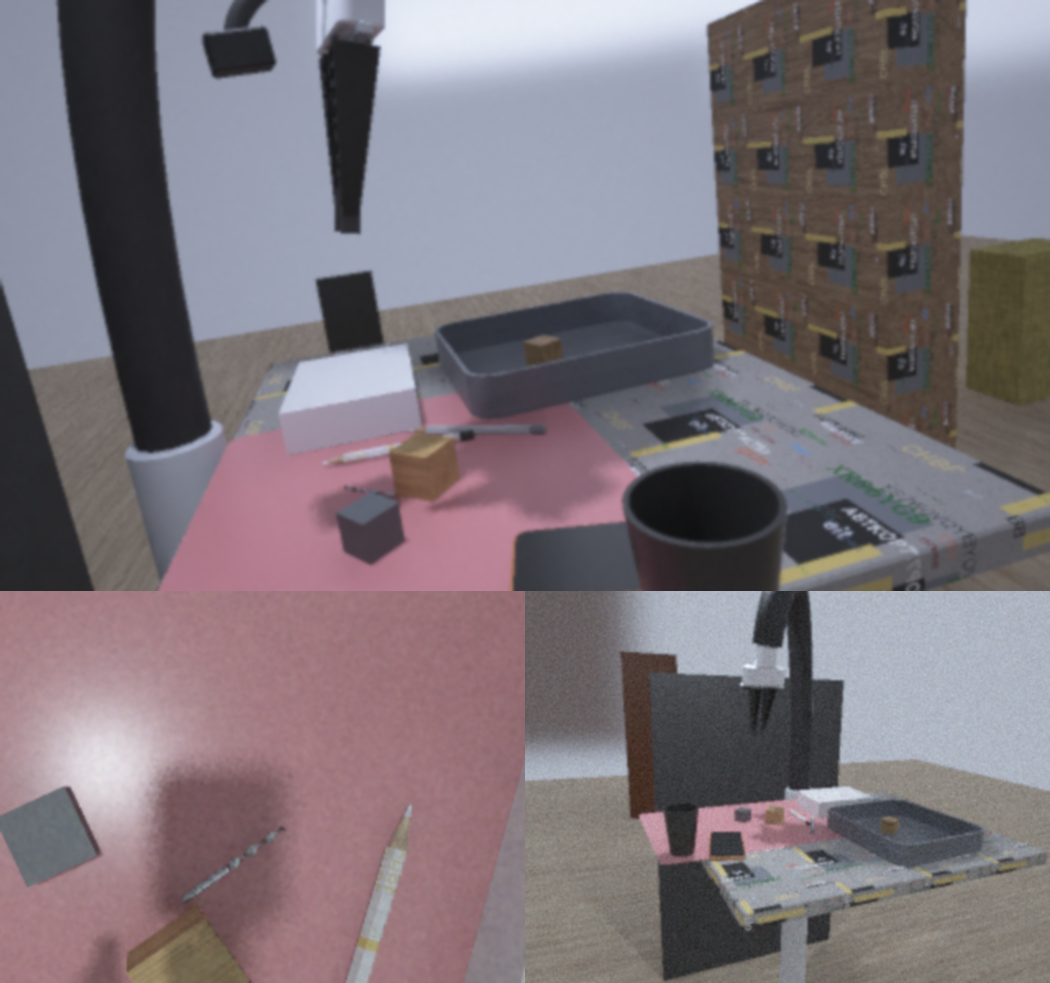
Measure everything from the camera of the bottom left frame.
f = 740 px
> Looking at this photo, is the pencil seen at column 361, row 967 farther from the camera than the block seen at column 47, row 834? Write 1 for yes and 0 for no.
1
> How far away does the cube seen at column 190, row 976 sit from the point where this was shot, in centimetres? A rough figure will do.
roughly 29 cm
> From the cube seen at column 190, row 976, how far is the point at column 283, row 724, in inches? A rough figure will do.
roughly 5 in
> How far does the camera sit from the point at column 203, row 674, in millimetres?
roughly 328 mm
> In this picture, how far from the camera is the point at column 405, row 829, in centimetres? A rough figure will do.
roughly 34 cm
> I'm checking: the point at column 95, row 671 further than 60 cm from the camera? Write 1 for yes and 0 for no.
0
